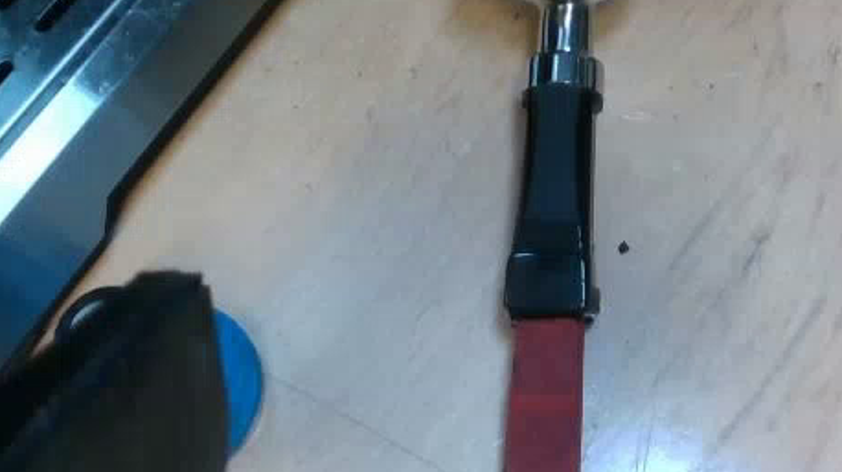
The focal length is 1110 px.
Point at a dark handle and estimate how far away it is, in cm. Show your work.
Position in the image: (548, 270)
Edge pixels: (552, 317), (554, 83)
Size in pixels = √((554 − 552)² + (317 − 83)²) = 234 px
Physical size ≈ 7.5 cm
Distance from the camera = focal length × physical size ÷ size in pixels = 1110 × 7.5 ÷ 234 = 35.6 cm
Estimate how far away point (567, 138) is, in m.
0.346
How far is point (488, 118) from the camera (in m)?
0.377
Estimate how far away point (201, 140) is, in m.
0.372
